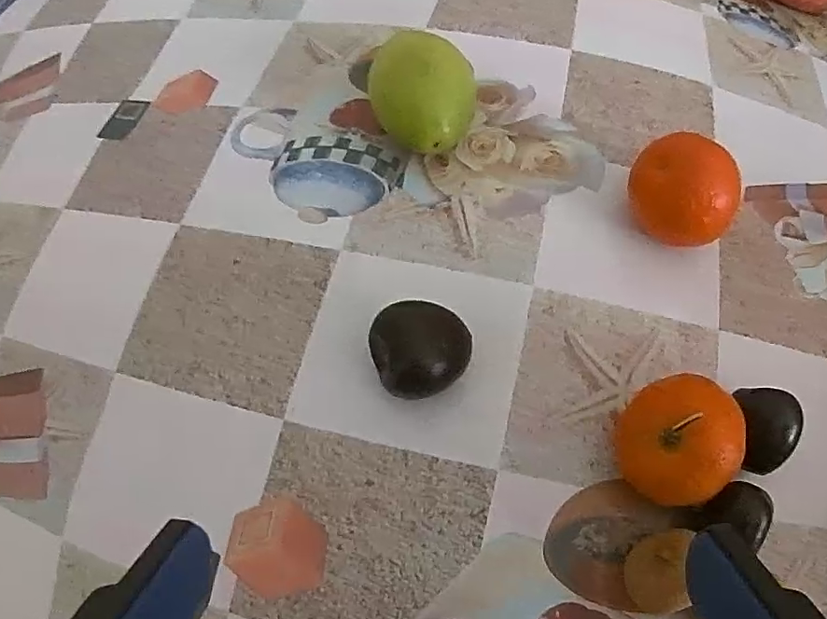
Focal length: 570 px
(1) Cutting a strip off one side of this photo to lose the small brown round fruit at <654, 565> but keep the green fruit at <421, 81>, which side should I cut, left or right?
Solution: right
(2) After mirroring the image horizontally, which of the two has the smaller x coordinate, the small brown round fruit at <654, 565> or the green fruit at <421, 81>?
Solution: the small brown round fruit
